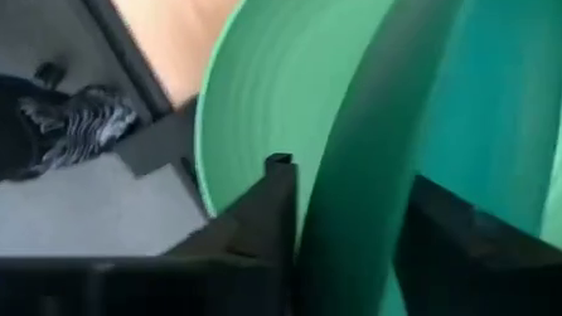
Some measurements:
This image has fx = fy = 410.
Q: Left or right of the claw is the light green plate near (270, 62)?
A: right
B: left
A: B
Q: What distance is the light green plate near (270, 62) from the camera at?
A: 10.1 centimetres
B: 4.6 centimetres
C: 2.1 centimetres
D: 22.1 centimetres
A: D
